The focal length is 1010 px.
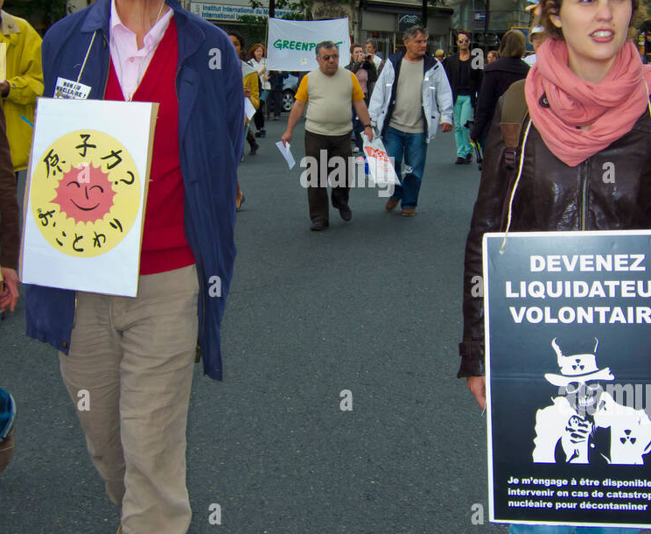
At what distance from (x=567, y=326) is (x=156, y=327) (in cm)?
116

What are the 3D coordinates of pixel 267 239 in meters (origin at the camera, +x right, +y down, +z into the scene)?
(-0.50, -0.24, 8.70)

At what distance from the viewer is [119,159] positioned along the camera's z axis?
8.76 ft

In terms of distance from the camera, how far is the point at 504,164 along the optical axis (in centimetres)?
241

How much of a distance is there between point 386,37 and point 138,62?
39670mm

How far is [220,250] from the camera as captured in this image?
289 centimetres

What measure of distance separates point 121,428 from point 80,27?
114cm

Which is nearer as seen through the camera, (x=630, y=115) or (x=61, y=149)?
(x=630, y=115)

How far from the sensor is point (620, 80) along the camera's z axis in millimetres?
2289

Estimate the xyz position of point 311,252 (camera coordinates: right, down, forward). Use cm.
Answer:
(-12, -12, 817)

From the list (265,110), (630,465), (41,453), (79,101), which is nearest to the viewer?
(630,465)

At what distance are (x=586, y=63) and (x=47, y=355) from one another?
3718mm

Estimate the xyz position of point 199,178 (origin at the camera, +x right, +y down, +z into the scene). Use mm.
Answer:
(-343, -243, 2757)

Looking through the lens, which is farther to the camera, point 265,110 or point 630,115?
point 265,110

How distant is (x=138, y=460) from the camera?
108 inches

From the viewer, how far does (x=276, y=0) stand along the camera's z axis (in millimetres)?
35292

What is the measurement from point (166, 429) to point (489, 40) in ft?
117

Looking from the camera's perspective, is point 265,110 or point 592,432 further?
point 265,110

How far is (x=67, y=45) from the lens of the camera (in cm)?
282

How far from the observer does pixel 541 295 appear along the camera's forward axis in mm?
2203

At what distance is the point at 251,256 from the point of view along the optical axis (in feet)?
26.3

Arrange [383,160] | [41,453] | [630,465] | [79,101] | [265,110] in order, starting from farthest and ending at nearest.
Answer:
[265,110] > [383,160] > [41,453] > [79,101] > [630,465]

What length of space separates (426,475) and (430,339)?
1.90m
